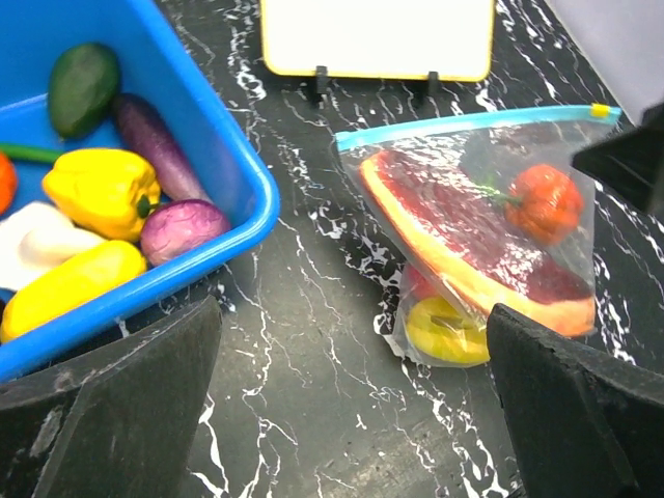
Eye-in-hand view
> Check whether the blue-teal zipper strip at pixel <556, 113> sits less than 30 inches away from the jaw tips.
yes
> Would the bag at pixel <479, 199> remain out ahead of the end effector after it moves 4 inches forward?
yes
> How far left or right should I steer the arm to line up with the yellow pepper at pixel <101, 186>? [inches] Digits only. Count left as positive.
8.3
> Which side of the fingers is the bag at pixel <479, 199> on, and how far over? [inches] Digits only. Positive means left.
-4.5
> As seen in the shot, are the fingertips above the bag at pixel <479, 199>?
no
